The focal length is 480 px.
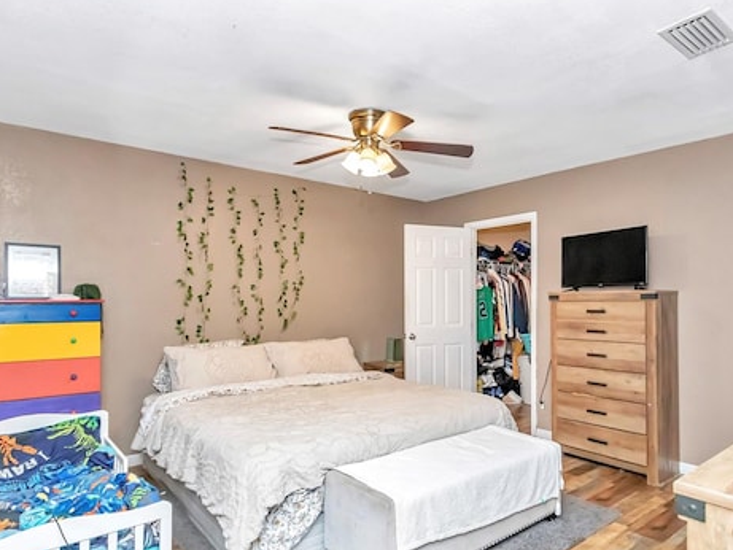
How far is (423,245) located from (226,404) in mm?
2527

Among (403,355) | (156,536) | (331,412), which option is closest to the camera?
(156,536)

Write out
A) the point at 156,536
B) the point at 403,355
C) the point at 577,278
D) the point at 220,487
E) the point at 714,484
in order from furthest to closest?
the point at 403,355, the point at 577,278, the point at 220,487, the point at 156,536, the point at 714,484

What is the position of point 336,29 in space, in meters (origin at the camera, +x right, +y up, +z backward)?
(-0.12, 1.03, -2.07)

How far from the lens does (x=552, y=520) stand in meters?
2.73

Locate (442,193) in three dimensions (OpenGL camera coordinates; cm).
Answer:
(86, 90, -533)

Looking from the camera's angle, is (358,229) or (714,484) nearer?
(714,484)

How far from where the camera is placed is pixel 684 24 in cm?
194

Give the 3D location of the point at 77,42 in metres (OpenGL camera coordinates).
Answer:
(-1.28, 1.03, -2.25)

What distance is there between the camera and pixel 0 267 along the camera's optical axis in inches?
133

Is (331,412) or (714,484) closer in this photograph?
(714,484)

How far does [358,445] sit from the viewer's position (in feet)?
8.41

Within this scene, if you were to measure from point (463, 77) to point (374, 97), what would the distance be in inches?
21.0

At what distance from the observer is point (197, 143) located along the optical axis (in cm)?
377

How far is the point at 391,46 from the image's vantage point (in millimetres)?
2197

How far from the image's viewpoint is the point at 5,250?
339cm

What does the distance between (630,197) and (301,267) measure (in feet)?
9.84

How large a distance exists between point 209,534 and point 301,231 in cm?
287

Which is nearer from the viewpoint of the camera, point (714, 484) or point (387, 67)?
point (714, 484)

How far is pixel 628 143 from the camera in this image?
3.54 m

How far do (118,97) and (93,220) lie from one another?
3.92 ft

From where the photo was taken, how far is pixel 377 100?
2.82 meters

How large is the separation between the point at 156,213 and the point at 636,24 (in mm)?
3517
